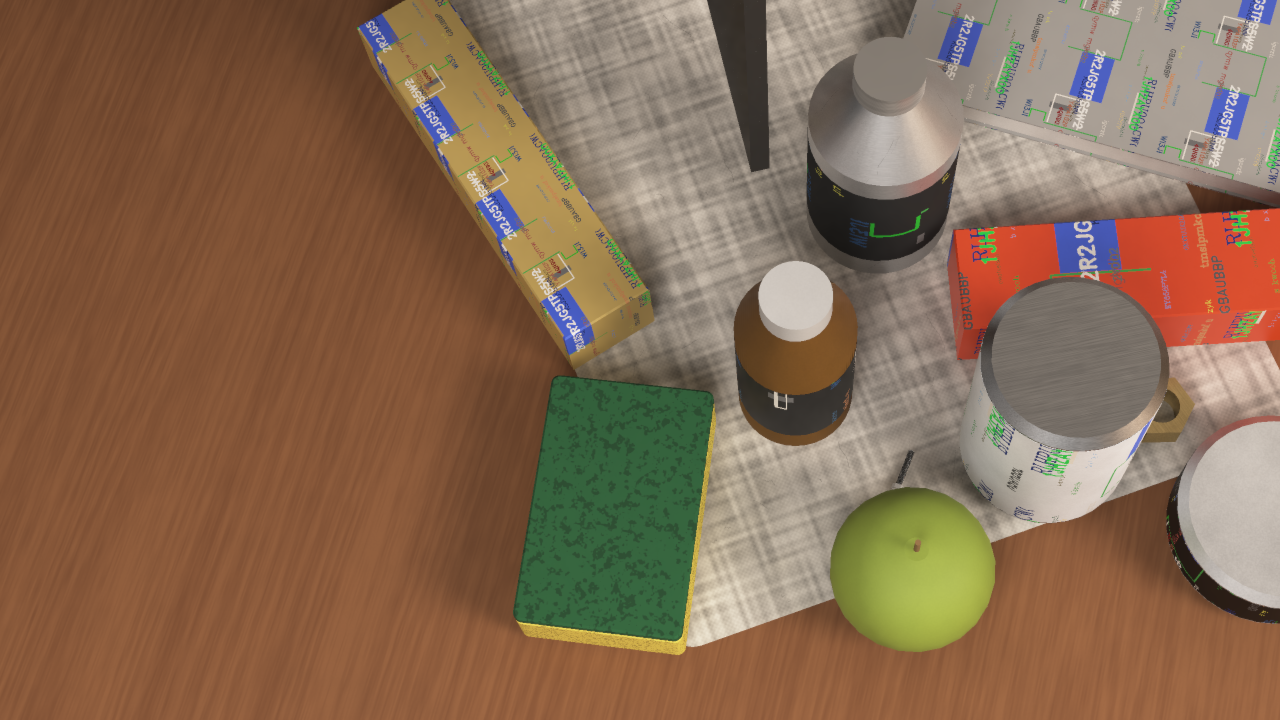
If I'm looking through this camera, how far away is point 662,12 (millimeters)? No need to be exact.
954 millimetres
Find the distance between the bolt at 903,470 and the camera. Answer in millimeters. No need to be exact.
856 millimetres
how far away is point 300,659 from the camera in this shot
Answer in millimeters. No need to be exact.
850 millimetres
